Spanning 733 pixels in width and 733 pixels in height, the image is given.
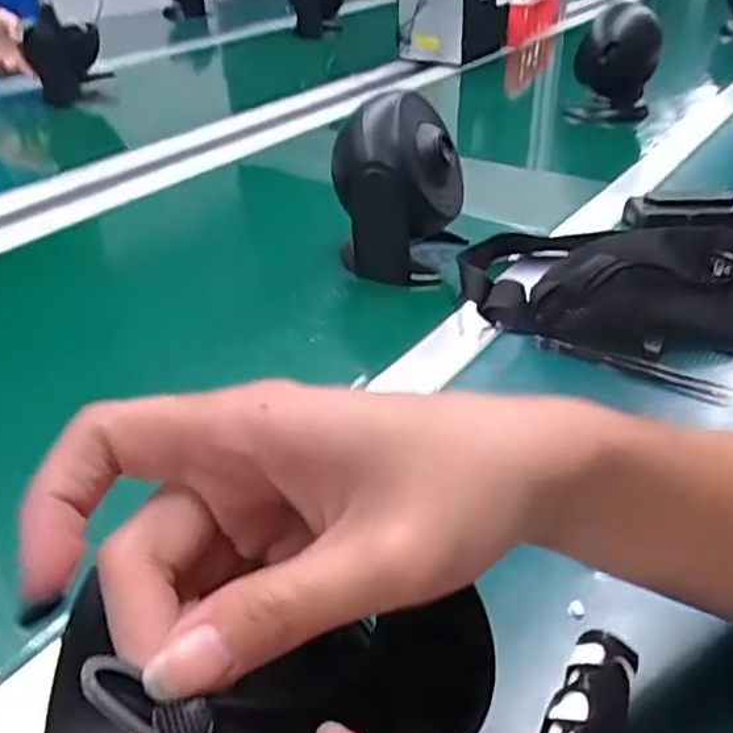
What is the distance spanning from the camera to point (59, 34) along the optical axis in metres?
1.091

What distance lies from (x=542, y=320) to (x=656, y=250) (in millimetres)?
158

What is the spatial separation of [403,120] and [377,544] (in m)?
0.481

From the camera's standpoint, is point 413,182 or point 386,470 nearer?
point 386,470

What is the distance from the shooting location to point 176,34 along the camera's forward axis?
1743 millimetres

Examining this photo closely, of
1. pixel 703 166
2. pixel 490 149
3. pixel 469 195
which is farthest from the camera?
pixel 490 149

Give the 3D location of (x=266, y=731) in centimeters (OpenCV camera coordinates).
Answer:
(-2.1, 7.6, 15.2)

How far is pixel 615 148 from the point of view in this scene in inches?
40.52

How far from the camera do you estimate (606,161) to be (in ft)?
3.459

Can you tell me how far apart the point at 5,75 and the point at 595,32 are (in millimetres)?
828

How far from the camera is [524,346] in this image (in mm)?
527

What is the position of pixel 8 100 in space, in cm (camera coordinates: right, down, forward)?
(-53.4, -39.5, 117.6)

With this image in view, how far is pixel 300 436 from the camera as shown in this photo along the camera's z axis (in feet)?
0.523

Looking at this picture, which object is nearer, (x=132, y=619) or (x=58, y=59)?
(x=132, y=619)

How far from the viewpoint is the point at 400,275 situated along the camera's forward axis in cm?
66.2

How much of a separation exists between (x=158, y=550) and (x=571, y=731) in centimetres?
10.1

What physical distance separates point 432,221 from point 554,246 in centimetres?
11.4

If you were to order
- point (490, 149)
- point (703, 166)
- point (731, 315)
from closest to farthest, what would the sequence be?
point (731, 315) → point (703, 166) → point (490, 149)

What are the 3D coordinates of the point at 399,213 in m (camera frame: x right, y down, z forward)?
(0.027, -0.120, 0.603)

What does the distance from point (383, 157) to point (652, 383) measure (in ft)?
0.876

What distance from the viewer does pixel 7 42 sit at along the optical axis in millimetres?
1108

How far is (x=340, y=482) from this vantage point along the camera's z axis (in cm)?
15.9

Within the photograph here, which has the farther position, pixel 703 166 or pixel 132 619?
pixel 703 166
